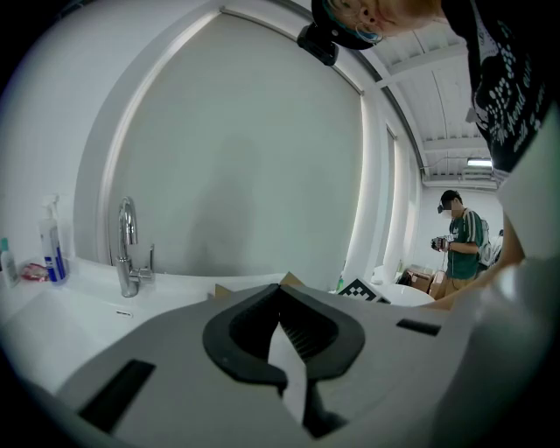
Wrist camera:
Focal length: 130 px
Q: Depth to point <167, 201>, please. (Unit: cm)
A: 44.4 cm, roughly.
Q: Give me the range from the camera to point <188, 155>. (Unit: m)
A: About 0.459 m.
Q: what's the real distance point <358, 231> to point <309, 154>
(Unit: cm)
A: Around 77.7 cm, point to point.
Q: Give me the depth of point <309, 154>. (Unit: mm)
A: About 757 mm.
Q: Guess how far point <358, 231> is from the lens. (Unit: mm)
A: Around 1065 mm.
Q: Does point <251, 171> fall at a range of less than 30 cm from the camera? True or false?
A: False
